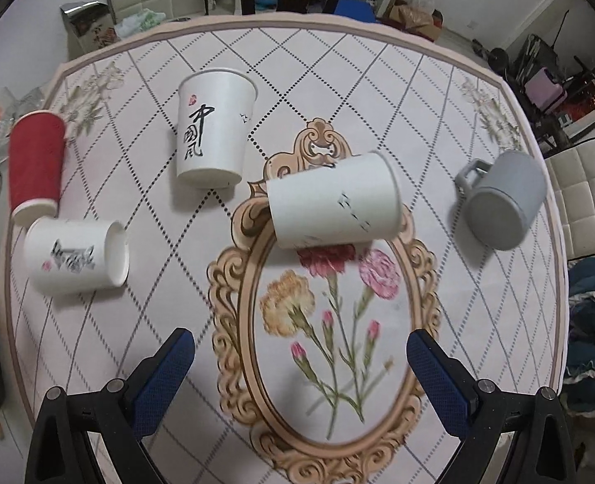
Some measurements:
camera to pixel <426, 439> distance pls
18.9 cm

camera to pixel <448, 386> distance pls
6.8 cm

Is pixel <420, 137> nearer to the camera than pixel <359, 172>, or the other way round?
Pixel <359, 172>

Between pixel <426, 439> and pixel <209, 373>, what's the distance?
23.9 cm

